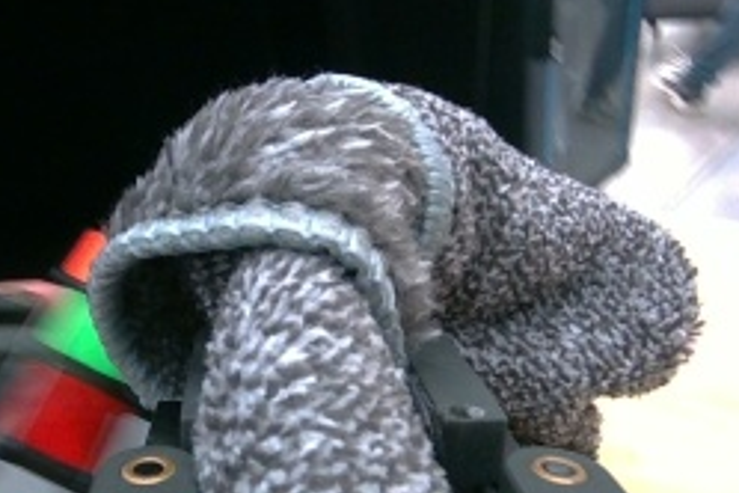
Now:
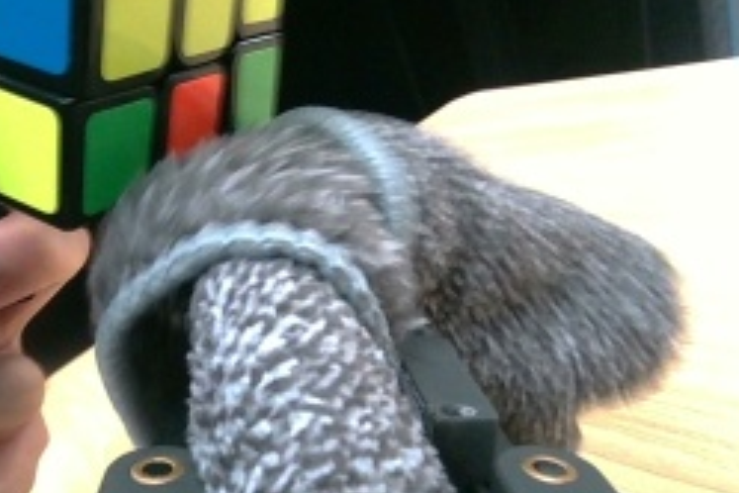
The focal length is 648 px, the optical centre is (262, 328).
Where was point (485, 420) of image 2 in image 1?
on the gripper
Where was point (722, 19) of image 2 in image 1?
[541, 116]
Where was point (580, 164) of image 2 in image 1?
hidden
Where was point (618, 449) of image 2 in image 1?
out of view
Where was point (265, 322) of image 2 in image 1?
moved
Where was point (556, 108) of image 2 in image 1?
hidden
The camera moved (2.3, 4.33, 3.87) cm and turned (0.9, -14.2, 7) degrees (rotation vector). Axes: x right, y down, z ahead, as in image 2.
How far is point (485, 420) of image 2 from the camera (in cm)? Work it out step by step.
Match in image 1: it moves with the camera, so can't triangulate
Estimated depth ≈ 7.4 cm
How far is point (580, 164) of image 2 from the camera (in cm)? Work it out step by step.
Match in image 1: hidden, so can't triangulate
Estimated depth ≈ 39.7 cm
